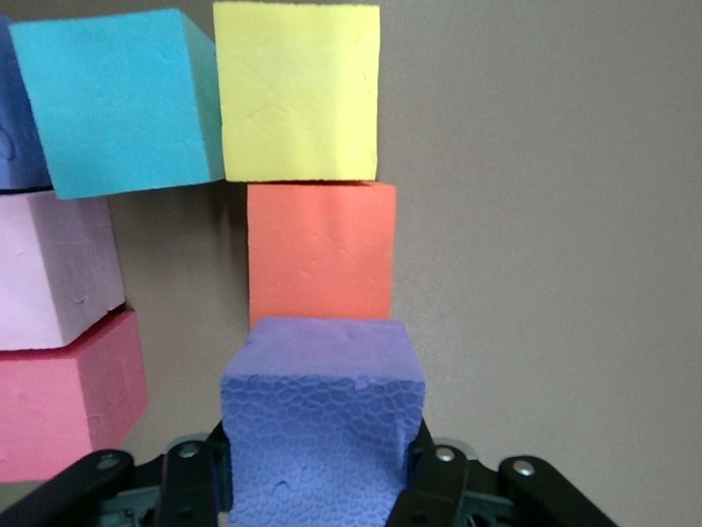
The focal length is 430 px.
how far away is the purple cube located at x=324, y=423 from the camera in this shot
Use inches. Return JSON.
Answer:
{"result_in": 4.9}
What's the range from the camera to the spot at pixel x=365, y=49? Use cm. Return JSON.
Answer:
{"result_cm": 15.5}
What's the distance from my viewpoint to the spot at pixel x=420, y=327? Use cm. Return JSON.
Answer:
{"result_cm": 24.7}
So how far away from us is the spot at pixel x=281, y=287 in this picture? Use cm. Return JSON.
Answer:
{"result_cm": 17.0}
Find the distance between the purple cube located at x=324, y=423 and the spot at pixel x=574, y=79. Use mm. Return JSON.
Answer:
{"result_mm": 210}
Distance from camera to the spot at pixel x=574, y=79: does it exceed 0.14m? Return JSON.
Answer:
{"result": true}
